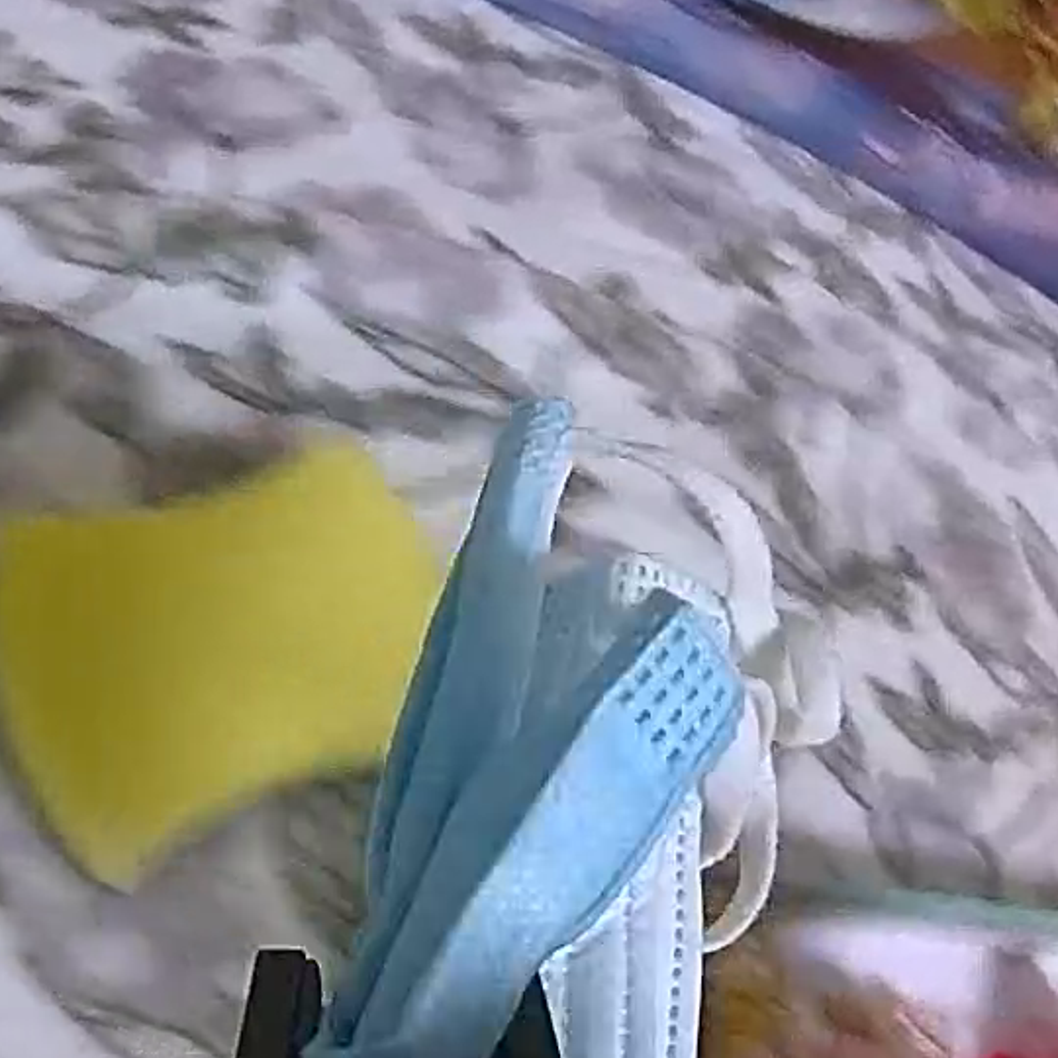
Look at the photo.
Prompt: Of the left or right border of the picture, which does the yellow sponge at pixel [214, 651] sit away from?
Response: Right.

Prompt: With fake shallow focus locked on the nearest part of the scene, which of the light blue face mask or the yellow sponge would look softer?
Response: The yellow sponge.

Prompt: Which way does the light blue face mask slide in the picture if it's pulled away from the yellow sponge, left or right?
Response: Right.

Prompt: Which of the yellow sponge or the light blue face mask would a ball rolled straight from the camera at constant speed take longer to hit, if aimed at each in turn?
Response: The yellow sponge.

